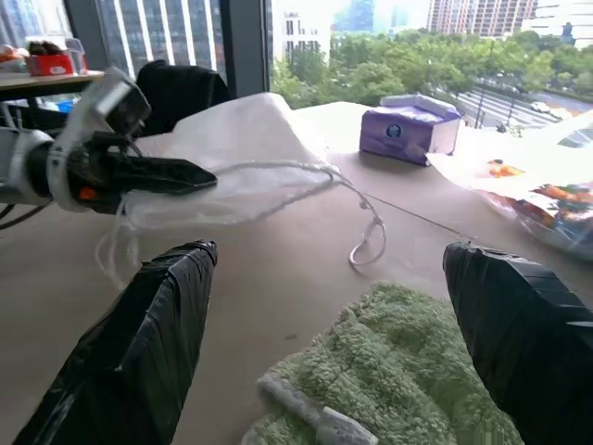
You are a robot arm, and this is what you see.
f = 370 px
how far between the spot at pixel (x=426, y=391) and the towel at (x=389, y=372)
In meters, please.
0.018 m.

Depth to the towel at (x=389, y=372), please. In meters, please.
0.163 m.

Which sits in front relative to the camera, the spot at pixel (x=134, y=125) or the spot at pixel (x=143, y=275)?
The spot at pixel (x=143, y=275).

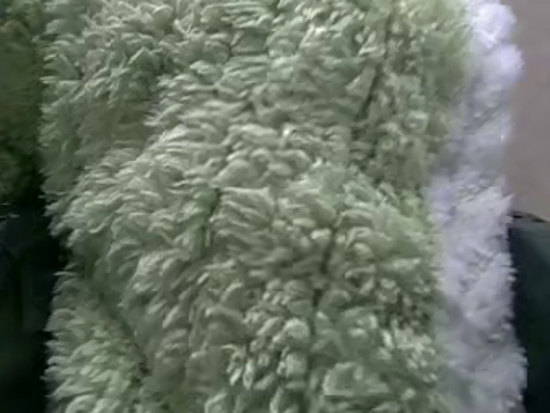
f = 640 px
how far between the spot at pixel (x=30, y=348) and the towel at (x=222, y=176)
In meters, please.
0.031 m.

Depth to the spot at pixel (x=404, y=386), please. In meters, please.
0.067 m.

